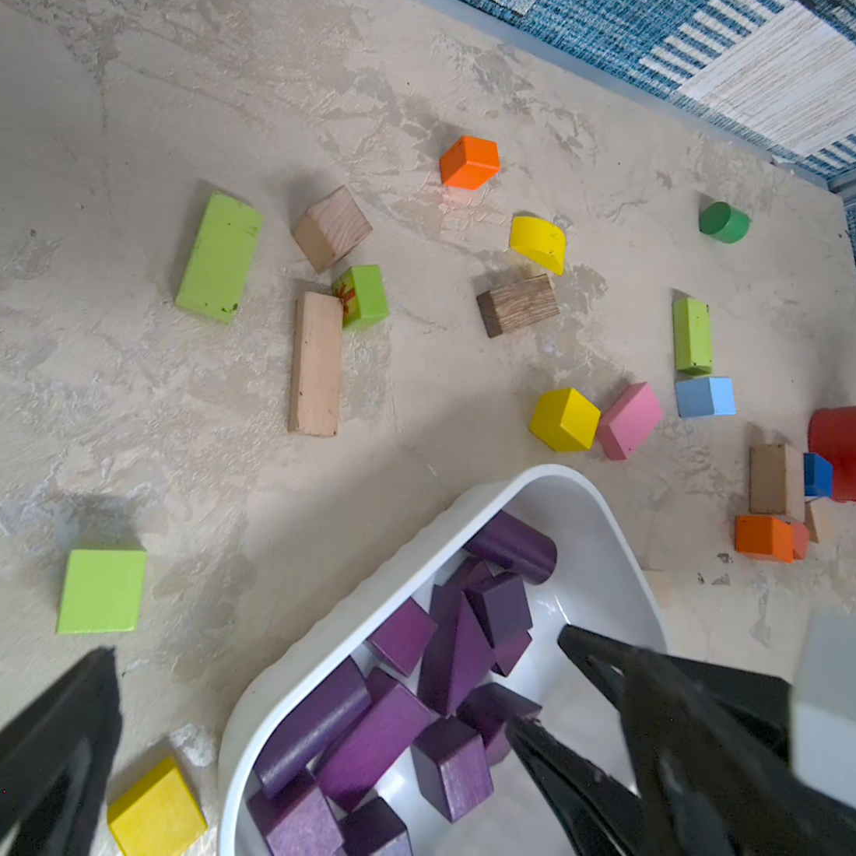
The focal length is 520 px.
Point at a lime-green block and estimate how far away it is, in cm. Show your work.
Location: (219, 264)
Edge pixels: (203, 314), (241, 202)
Size in pixels = √((241 - 203)² + (314 - 202)²) = 118 px
Real size ≈ 6.1 cm
Distance from the camera = focal length × real size / size in pixels = 520 × 6.1 / 118 = 26.9 cm
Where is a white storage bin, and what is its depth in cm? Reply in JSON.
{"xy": [598, 594], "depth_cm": 32.4}
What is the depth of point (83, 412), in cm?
24.3
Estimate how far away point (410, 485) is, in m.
0.31
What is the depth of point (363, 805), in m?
0.27
